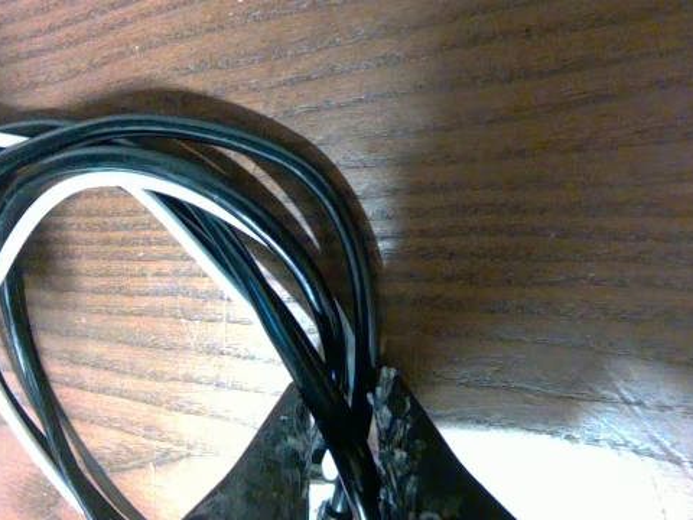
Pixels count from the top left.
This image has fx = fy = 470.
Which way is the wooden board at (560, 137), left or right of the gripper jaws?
right

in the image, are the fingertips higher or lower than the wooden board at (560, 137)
lower

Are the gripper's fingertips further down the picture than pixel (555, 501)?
no

